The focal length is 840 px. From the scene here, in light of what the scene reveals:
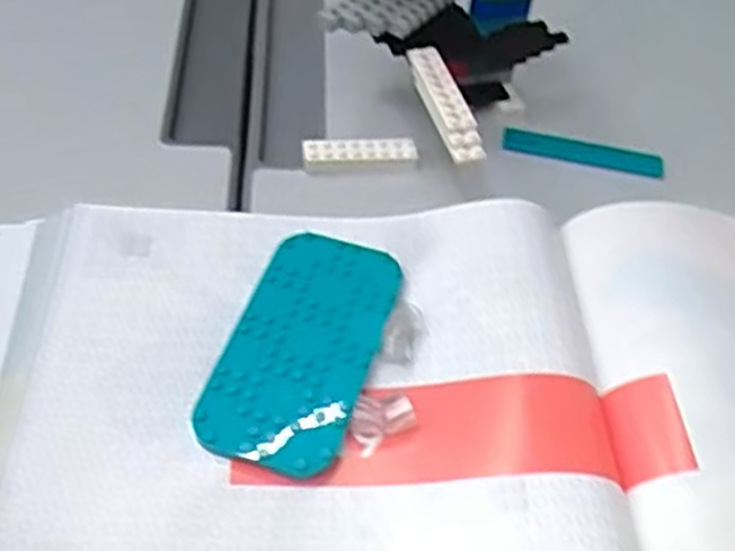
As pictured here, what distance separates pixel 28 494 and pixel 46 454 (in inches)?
0.69

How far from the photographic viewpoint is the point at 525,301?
385 mm

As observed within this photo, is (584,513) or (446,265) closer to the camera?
(584,513)

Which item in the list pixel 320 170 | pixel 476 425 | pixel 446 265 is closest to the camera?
pixel 476 425

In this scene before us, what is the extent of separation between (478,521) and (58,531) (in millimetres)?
160

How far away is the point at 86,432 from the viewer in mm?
338

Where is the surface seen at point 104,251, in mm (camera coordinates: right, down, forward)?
(-126, -11, 401)

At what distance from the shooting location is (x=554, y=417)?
0.356 meters

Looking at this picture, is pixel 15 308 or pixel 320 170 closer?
pixel 15 308

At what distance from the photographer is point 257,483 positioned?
13.10 inches

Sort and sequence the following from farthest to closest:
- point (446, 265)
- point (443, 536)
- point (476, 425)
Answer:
point (446, 265) > point (476, 425) > point (443, 536)

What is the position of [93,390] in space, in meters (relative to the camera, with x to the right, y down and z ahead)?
(-0.116, 0.049, 0.352)

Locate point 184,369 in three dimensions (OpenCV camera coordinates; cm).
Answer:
(-7.9, 4.1, 36.0)

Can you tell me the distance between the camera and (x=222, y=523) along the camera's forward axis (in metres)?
0.319

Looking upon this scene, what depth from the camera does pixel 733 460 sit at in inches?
13.56

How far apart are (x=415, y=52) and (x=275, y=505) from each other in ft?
0.822

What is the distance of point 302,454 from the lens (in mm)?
334

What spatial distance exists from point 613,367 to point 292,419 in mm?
145

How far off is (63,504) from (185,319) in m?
0.098

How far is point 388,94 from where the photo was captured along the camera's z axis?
52.0 centimetres

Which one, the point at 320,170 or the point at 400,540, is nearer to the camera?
the point at 400,540

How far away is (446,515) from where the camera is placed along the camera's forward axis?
323 millimetres

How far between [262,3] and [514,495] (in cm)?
38.1
